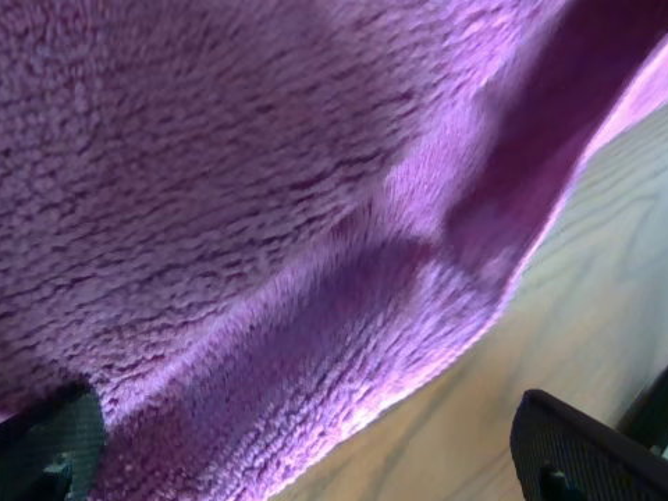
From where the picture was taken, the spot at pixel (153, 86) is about 8.9 centimetres away.
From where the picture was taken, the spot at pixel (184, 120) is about 9.5 centimetres away.
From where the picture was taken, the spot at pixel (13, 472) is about 6.6 centimetres away.
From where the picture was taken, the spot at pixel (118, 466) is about 10.0 centimetres away.
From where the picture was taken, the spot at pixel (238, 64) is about 9.8 centimetres away.
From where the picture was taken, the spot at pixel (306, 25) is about 10.6 centimetres away.
